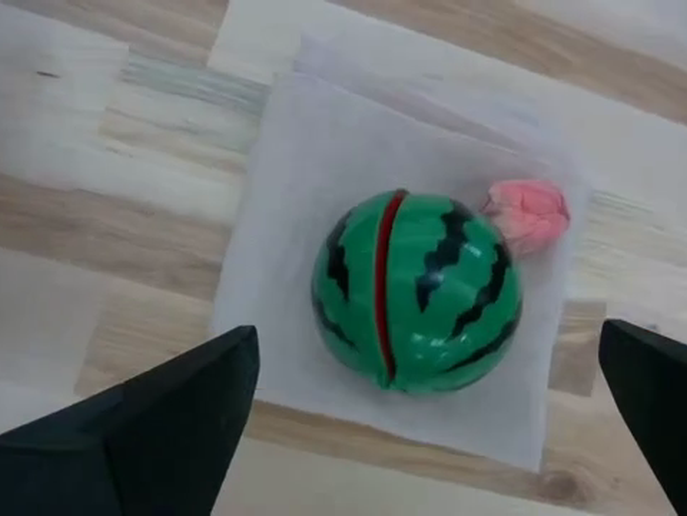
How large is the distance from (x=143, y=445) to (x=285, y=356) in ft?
0.306

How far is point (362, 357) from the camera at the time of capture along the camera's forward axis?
12.2 centimetres

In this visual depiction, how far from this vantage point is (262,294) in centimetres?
16.6

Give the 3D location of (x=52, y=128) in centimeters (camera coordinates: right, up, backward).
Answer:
(-11.0, 4.9, -18.5)

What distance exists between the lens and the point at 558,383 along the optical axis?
183 mm

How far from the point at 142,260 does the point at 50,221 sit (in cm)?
3.6

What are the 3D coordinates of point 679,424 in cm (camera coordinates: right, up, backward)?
(6.0, -3.0, -7.6)

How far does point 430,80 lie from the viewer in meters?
0.197

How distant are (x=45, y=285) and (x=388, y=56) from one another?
161 mm

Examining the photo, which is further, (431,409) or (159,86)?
(159,86)

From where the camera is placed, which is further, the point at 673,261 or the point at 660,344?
the point at 673,261

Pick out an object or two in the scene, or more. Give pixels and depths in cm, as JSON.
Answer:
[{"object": "toy watermelon", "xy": [414, 291], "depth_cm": 11.4}]

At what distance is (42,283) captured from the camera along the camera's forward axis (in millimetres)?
178

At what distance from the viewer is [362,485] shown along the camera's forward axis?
0.174 metres

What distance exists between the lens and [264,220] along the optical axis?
0.171 m

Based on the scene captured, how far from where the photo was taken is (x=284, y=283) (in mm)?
165

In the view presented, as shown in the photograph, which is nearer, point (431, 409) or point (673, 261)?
point (431, 409)

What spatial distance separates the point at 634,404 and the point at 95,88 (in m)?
0.207
